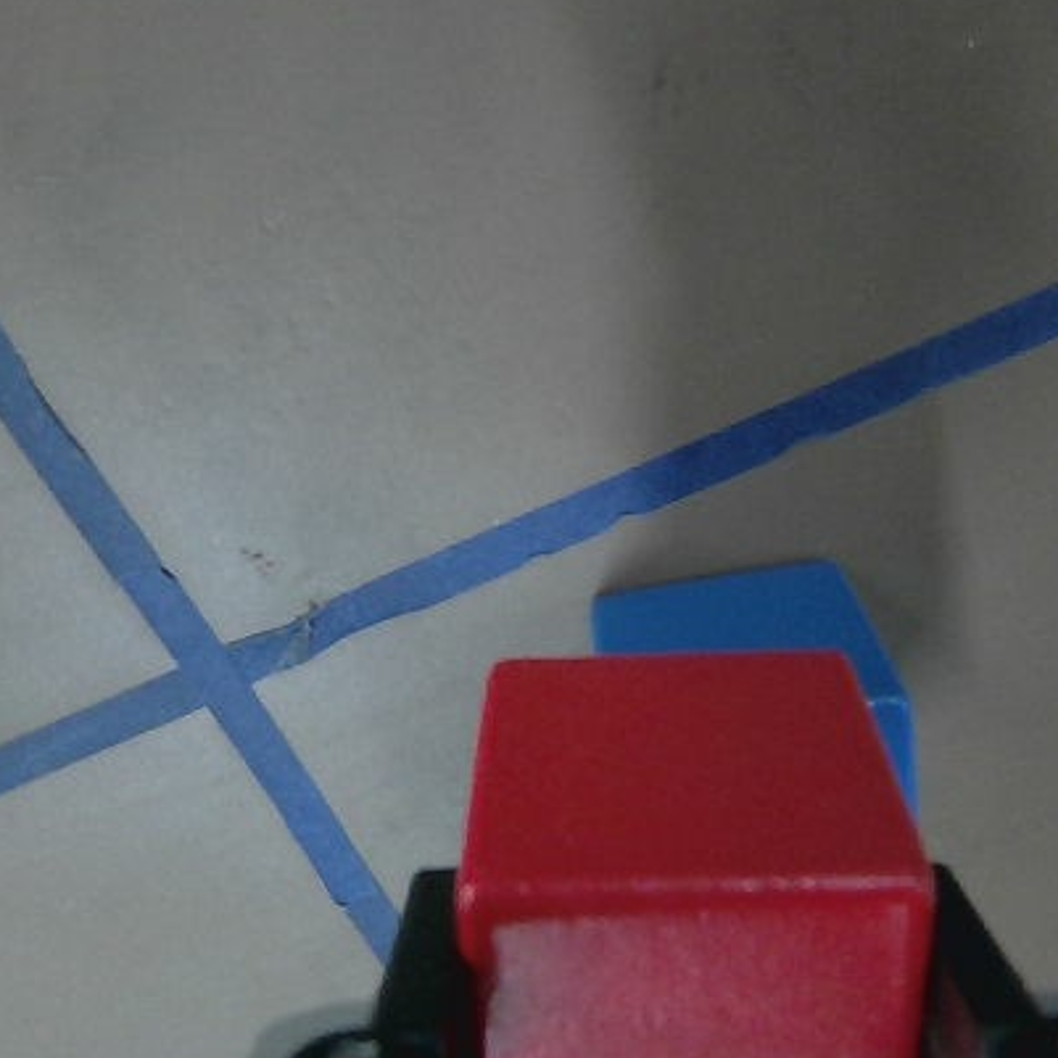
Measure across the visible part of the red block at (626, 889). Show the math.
Physical size ≈ 4.8 cm
Opposite edges: (457, 889), (930, 889)
Size in pixels = 930 − 457 = 473 px
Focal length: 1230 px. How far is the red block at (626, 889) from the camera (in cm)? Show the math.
Depth = focal length × physical size ÷ size in pixels = 1230 × 4.8 ÷ 473 = 12.5 cm
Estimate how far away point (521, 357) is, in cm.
21.8
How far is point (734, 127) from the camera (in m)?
0.204
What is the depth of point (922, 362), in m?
0.222
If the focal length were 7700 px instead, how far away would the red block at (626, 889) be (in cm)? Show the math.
Depth = focal length × physical size ÷ size in pixels = 7700 × 4.8 ÷ 473 = 78.1 cm
